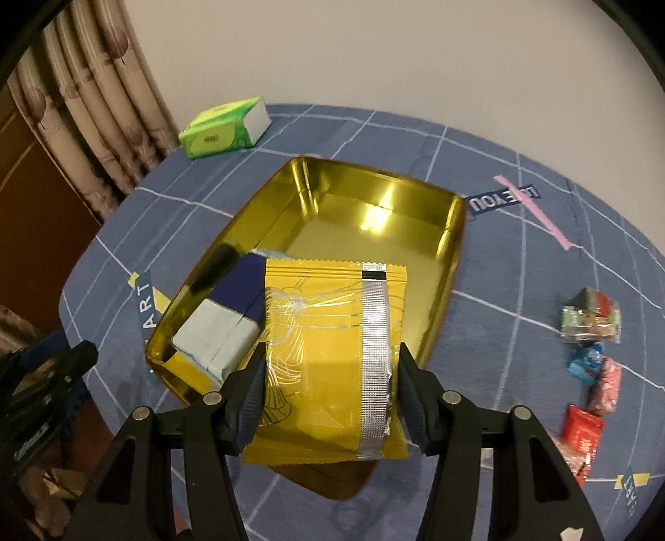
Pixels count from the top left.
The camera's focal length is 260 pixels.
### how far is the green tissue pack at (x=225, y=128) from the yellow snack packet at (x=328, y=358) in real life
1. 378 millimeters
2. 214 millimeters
1

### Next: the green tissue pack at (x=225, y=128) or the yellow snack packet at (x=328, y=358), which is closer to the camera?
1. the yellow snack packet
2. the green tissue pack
1

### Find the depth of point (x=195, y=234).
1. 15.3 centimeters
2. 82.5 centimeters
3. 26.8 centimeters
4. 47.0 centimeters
3

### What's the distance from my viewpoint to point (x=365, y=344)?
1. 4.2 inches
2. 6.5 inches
1

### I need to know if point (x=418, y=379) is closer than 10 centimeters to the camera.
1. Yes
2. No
1

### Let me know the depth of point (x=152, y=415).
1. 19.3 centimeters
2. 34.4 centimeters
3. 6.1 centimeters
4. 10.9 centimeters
3

